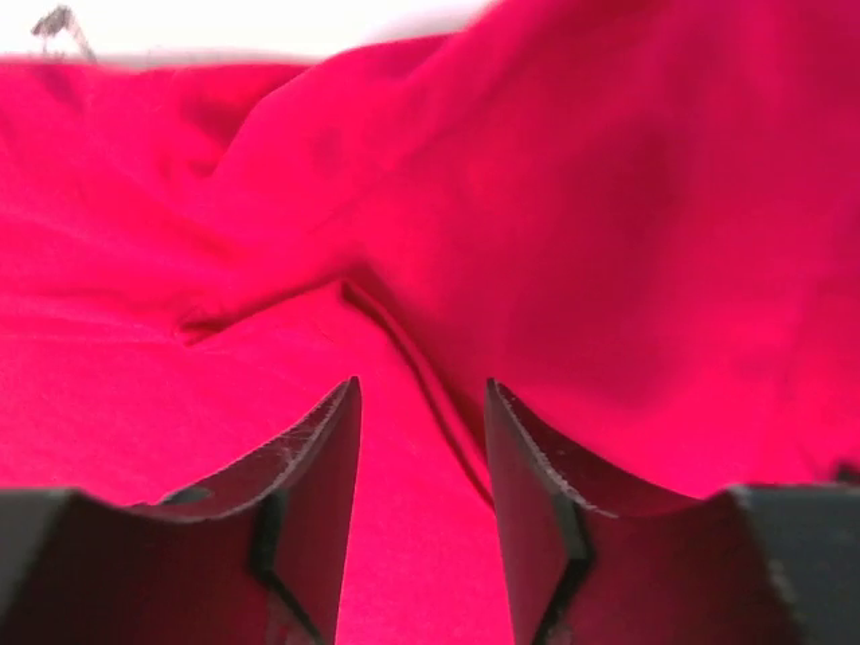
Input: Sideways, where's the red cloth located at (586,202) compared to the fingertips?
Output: right: 4.1 cm
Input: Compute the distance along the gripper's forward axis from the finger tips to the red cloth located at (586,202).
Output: 2.5 cm
